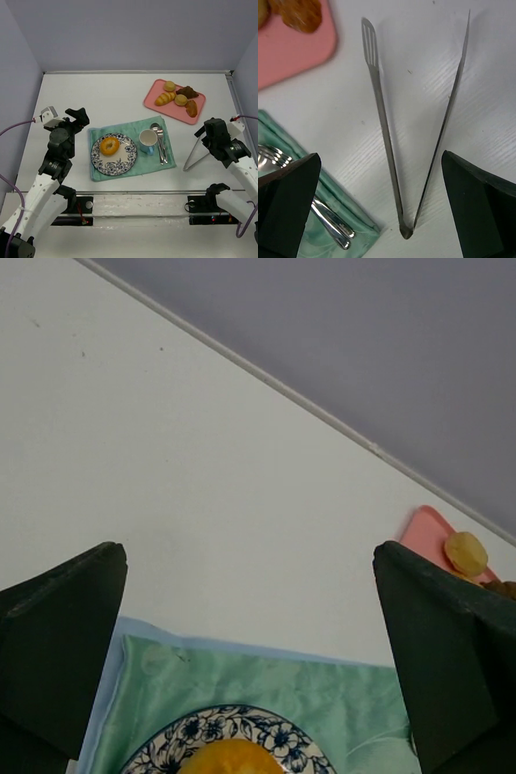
Query: What's the distance from the claw tips to the plate near column 182, row 733? Reply in plain English.
Result: About 225 mm from the plate near column 182, row 733.
